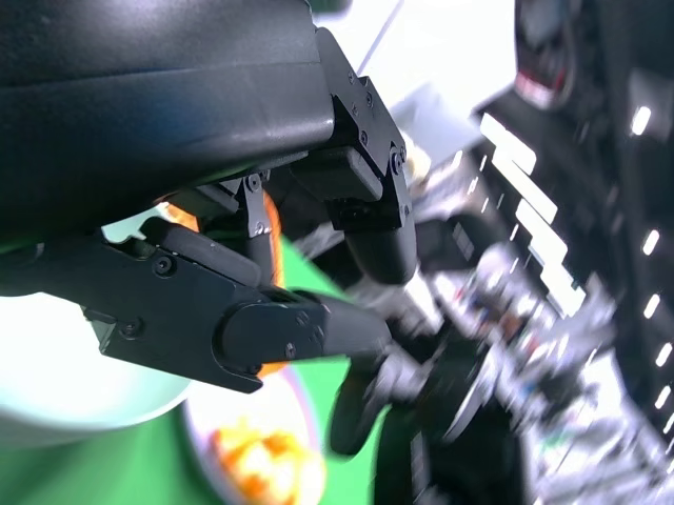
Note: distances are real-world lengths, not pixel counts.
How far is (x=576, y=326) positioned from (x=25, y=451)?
2.754 m

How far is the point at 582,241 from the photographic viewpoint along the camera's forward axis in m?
4.919

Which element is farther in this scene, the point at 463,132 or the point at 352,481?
the point at 463,132

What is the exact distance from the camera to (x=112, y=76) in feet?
0.207

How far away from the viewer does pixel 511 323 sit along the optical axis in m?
2.674

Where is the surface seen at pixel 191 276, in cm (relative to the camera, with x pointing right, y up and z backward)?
(-3.8, -0.6, -10.2)

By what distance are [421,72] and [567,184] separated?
3616 millimetres

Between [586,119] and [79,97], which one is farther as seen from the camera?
[586,119]

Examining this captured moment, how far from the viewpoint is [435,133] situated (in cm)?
144.6

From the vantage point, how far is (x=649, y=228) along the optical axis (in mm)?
4156

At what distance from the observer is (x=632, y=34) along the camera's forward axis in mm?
3128

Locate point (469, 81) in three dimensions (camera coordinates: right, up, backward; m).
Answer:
(0.669, 0.923, -2.199)

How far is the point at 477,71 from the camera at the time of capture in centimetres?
214.7

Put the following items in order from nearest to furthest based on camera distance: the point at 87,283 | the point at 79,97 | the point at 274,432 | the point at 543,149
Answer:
the point at 79,97 → the point at 87,283 → the point at 274,432 → the point at 543,149

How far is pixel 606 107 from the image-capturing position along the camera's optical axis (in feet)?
12.454

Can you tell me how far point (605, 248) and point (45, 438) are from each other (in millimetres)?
5712

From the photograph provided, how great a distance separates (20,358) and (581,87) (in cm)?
479.3

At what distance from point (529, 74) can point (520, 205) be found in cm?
147.6

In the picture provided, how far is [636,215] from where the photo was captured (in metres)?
4.229

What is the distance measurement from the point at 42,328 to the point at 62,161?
286mm

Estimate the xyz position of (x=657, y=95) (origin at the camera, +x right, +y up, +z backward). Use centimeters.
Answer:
(247.3, 125.2, -321.4)

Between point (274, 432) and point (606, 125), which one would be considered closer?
point (274, 432)

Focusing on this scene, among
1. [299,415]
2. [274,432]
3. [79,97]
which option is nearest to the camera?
[79,97]
